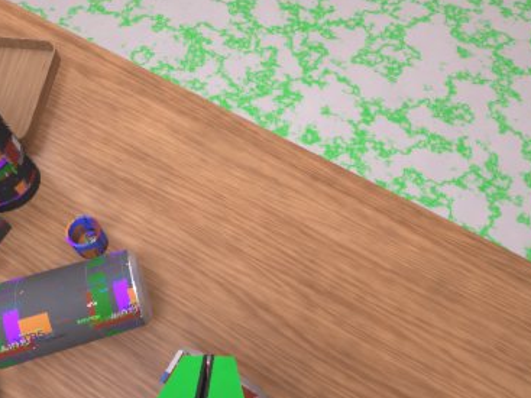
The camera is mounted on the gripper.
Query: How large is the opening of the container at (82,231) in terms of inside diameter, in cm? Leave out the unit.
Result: 2.6
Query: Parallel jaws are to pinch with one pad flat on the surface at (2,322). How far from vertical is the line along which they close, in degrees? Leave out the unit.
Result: 14
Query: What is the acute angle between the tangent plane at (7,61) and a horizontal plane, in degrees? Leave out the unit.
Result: 0
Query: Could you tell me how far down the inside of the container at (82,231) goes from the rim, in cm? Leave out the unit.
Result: 3.0
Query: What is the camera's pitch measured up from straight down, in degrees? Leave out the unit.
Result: 28
